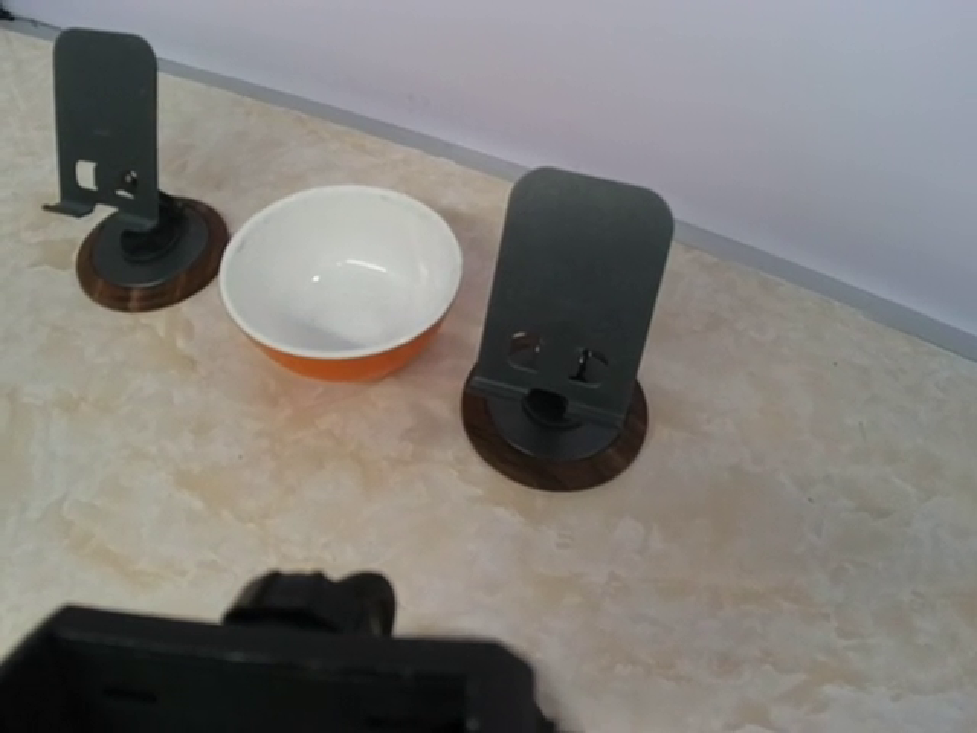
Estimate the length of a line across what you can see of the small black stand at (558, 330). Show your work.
Real size ≈ 6.7 cm
Endpoints: (488, 315), (643, 349)
Apparent size = √((643 - 488)² + (349 - 315)²) = 159 px
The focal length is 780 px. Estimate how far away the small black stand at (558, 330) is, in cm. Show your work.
Depth = focal length · real size / apparent size = 780 · 6.7 / 159 = 32.9 cm
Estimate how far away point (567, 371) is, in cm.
32.9
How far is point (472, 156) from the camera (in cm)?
53.4
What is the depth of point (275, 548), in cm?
33.8
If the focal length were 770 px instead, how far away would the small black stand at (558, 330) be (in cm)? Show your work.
Depth = focal length · real size / apparent size = 770 · 6.7 / 159 = 32.4 cm
